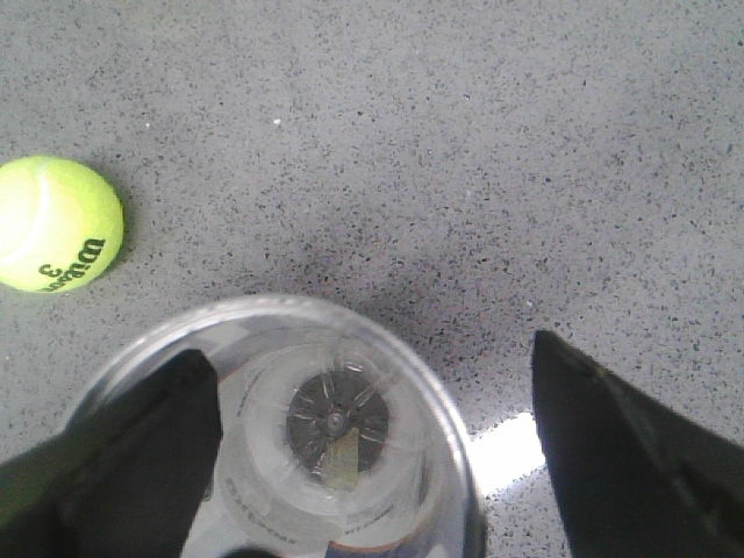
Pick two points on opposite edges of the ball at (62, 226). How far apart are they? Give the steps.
Real size ~ 6.3 cm
Endpoints: (62, 159), (62, 291)
Size in the image = 291 - 159 = 132 px
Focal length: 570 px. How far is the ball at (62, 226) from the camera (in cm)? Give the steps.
Depth = focal length * real size / size in the image = 570 * 6.3 / 132 = 27.2 cm
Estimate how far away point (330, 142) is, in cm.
32.9
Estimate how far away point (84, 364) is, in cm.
30.3
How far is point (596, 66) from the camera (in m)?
0.337
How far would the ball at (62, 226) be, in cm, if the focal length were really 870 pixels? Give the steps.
Depth = focal length * real size / size in the image = 870 * 6.3 / 132 = 41.5 cm
